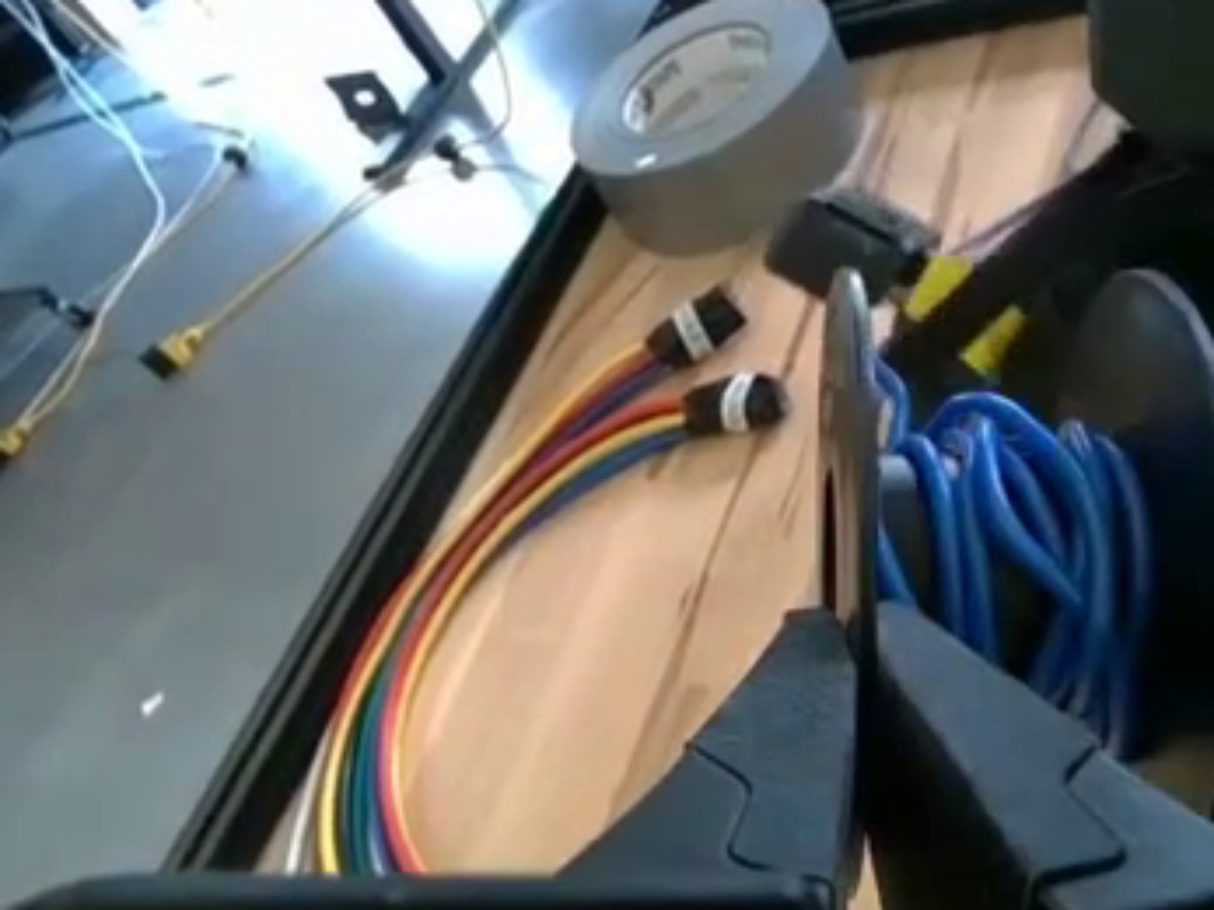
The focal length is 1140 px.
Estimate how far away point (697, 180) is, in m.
0.502
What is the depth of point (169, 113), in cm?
386.5
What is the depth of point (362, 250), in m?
2.589
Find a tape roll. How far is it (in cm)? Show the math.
Position in the image: (715, 120)
Edges: (597, 184), (845, 61)
Size in pixels = sqrt((845 - 597)^2 + (184 - 61)^2) = 277 px
Actual size: about 12.6 cm
Depth = focal length * actual size / size in pixels = 1140 * 12.6 / 277 = 51.9 cm
